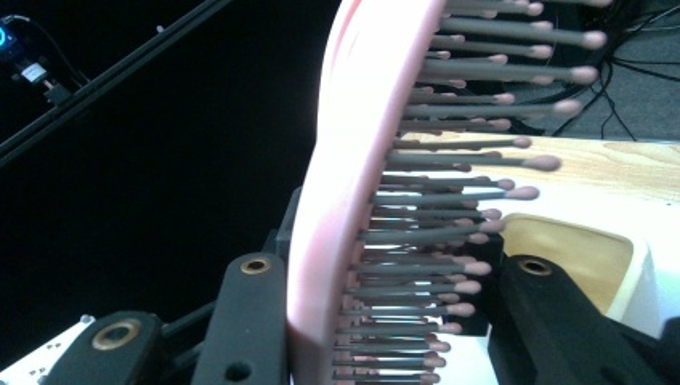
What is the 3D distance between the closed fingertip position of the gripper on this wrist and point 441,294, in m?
0.044

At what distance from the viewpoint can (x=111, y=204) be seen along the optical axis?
38.27 inches

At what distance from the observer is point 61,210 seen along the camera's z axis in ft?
2.982

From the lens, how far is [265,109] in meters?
1.146

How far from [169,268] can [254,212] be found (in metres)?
0.320

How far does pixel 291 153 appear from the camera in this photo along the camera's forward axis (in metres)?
1.238

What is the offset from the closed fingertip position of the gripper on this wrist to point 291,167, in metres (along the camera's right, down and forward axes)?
(-0.181, -0.094, 1.140)

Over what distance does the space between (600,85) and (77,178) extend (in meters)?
1.789

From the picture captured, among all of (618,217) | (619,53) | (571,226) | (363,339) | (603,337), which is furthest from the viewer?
(619,53)

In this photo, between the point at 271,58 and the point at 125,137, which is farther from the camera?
the point at 271,58

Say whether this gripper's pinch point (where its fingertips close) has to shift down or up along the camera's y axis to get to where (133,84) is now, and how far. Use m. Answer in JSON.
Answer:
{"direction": "up", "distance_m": 0.293}

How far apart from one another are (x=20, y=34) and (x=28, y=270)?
58.4 cm

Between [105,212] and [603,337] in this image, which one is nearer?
[603,337]

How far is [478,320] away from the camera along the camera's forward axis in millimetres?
77

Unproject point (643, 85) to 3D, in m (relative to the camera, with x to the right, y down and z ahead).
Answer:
(1.073, -0.374, 1.220)

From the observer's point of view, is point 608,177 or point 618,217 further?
point 608,177

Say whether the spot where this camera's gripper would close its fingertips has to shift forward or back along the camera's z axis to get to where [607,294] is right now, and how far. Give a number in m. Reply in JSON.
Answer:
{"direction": "forward", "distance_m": 0.103}

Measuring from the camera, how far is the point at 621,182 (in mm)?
334

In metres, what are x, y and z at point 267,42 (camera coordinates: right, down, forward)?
(-0.227, -0.470, 1.093)

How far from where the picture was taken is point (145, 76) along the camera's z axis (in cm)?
93.1

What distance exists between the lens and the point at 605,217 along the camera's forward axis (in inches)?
12.06

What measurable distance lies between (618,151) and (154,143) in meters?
1.038

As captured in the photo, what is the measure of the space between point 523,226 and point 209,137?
3.313 feet

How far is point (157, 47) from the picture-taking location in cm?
93.3

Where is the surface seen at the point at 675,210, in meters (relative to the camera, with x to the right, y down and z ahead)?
(0.272, 0.015, 0.280)

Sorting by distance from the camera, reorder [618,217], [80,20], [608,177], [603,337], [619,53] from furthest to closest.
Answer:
[619,53], [80,20], [608,177], [618,217], [603,337]

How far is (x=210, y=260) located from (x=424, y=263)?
1212 mm
